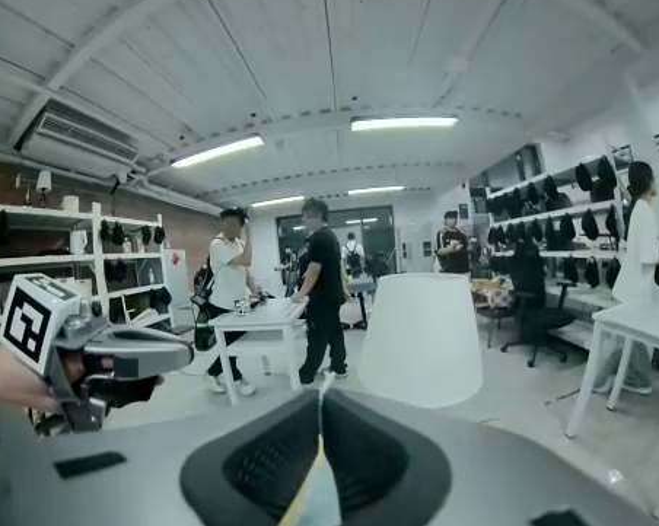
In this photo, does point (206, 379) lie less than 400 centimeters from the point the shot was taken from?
Yes.

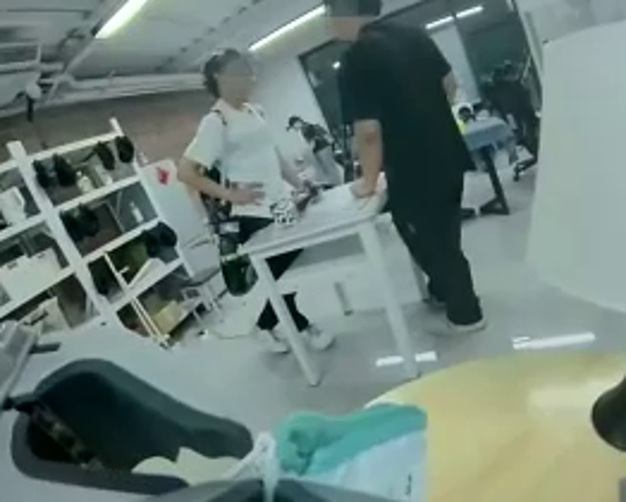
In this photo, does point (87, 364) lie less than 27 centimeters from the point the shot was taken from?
Yes.

